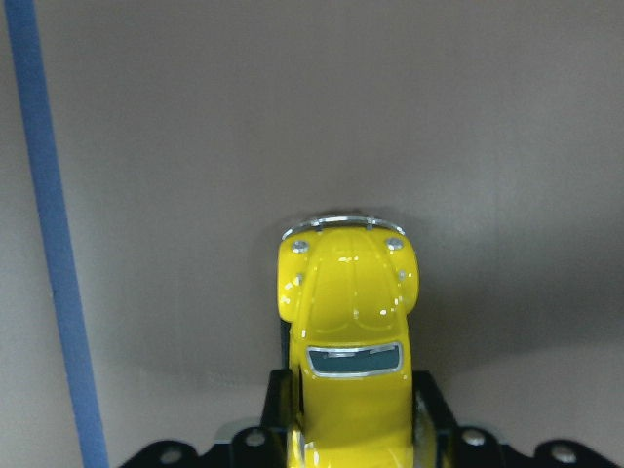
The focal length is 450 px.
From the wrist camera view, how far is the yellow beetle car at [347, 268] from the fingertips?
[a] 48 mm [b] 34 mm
a
